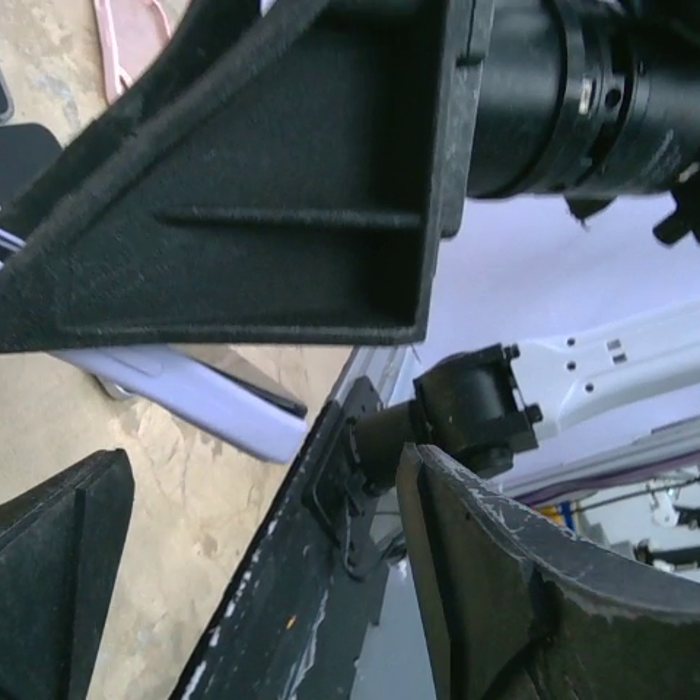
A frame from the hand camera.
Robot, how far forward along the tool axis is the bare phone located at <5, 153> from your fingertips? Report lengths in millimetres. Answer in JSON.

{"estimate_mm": 192}

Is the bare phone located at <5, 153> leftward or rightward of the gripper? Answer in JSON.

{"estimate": "left"}

